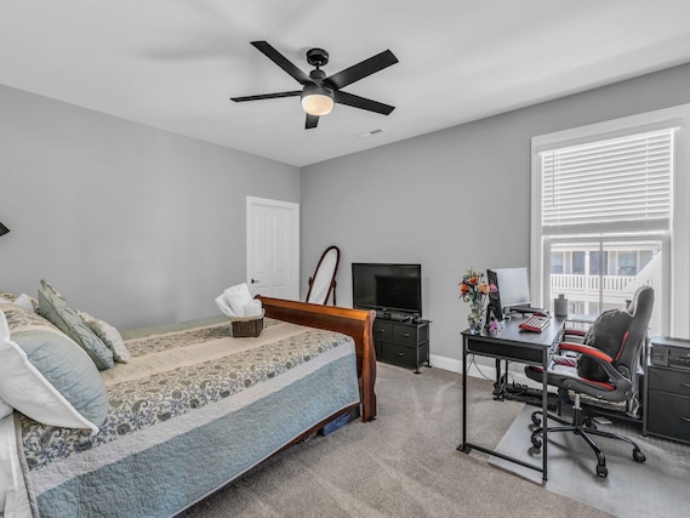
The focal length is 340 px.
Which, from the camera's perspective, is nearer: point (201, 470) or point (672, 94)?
point (201, 470)

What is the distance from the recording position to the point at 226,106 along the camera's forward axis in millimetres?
3143

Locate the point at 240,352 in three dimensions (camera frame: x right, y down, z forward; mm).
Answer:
(-689, 612, 2197)

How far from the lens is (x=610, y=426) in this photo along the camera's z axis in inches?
106

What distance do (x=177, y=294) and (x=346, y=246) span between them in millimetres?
2274

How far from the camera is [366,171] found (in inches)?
181

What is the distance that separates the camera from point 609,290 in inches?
120

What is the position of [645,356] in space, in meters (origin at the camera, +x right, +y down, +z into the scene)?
(2.13, 0.69, 2.52)

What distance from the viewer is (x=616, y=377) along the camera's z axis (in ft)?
6.84

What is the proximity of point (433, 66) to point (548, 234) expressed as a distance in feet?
6.20

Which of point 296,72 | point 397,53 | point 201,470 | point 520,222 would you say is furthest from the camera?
point 520,222

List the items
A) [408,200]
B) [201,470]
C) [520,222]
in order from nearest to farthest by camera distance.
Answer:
[201,470], [520,222], [408,200]

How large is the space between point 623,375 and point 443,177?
2.51 m

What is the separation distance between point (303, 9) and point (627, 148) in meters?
2.81

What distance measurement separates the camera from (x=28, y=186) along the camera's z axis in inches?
111

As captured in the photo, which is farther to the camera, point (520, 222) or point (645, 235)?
point (520, 222)

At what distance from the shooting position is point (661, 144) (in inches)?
110

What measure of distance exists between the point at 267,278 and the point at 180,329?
2.17m

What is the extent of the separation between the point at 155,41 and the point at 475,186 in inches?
123

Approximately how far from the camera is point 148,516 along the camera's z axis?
4.65ft

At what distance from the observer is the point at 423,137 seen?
4071 mm

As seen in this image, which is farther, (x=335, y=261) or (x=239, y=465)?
(x=335, y=261)

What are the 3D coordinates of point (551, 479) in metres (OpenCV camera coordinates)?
(1.20, 1.29, 2.05)
